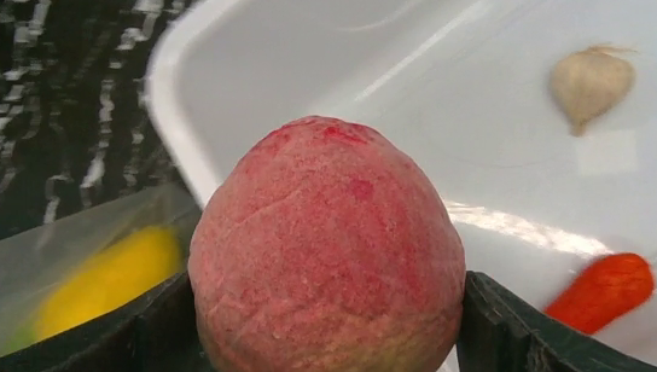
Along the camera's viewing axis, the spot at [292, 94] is 38.7 cm out.
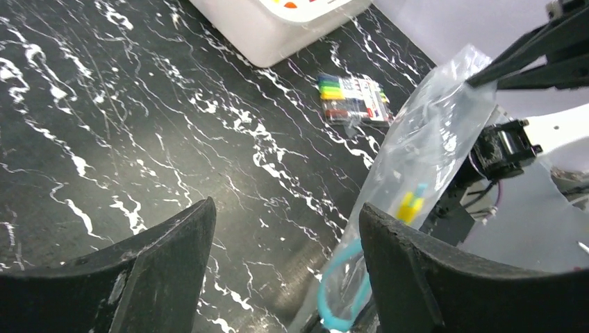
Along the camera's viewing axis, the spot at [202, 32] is 51.4 cm out.
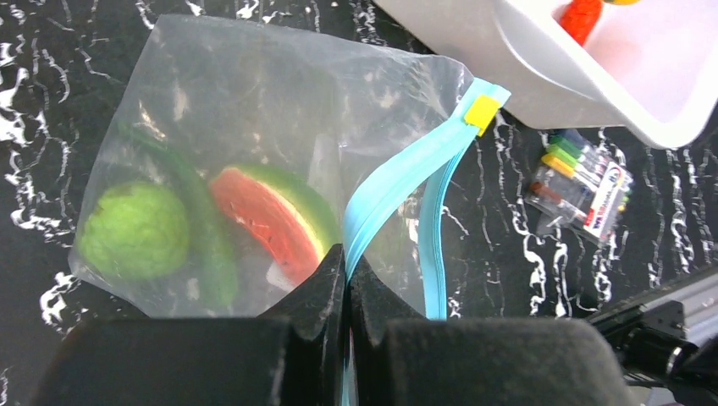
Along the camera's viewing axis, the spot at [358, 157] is 32.3 cm out.
